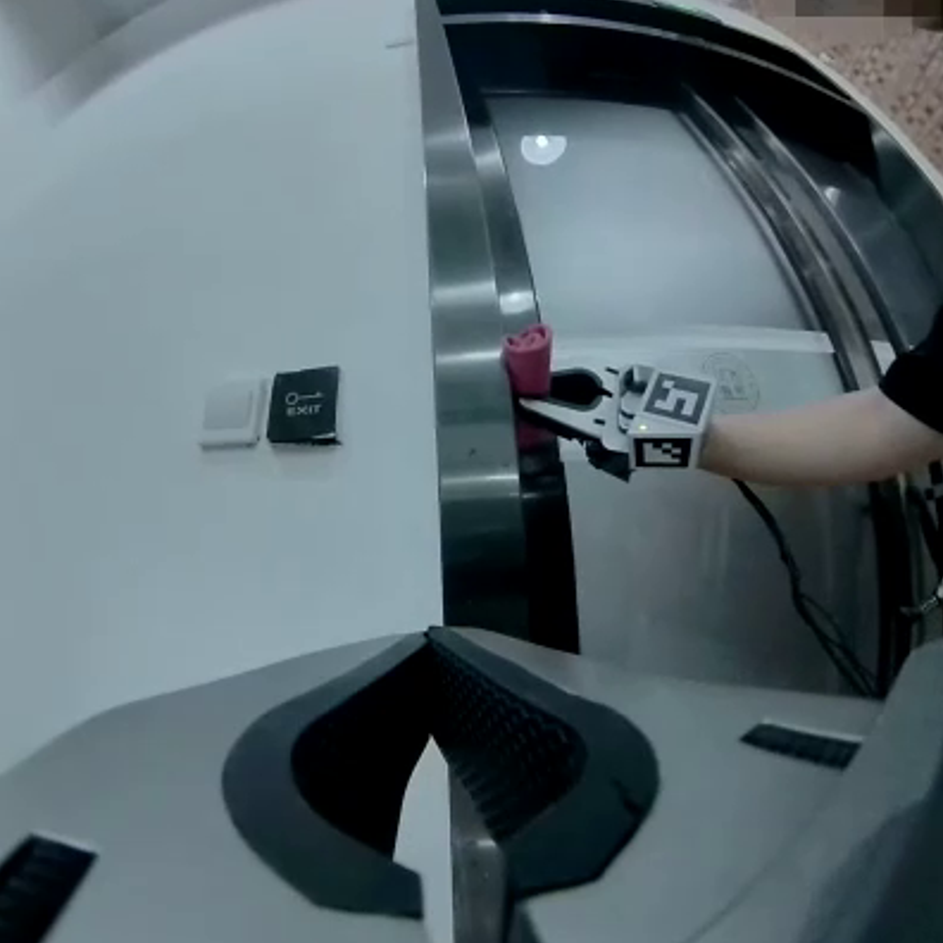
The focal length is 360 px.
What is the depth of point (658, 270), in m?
0.642
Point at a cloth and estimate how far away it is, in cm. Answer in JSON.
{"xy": [525, 353], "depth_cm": 33.6}
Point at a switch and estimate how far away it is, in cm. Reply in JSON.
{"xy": [234, 413], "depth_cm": 41.8}
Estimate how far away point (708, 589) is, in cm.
45.9
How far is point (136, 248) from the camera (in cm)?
58.0
